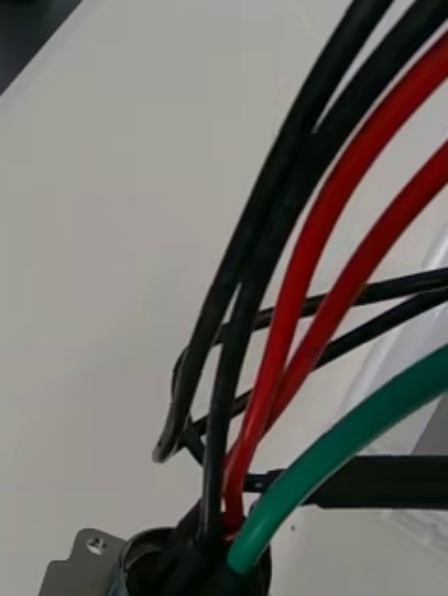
[request] If you measured from the camera, how much farther would the spot at pixel x=227, y=38 be than the spot at pixel x=407, y=476?
[reply] Roughly 342 mm.
[request] Tell me the distance from the viewpoint to the spot at pixel x=334, y=403.
[reply] Roughly 358 mm.
[request] How far from the camera would you say the spot at pixel x=128, y=315 is?
[reply] Roughly 374 mm.
[request] Check: the spot at pixel x=291, y=381 nearer than 39 mm to camera?
[reply] No.
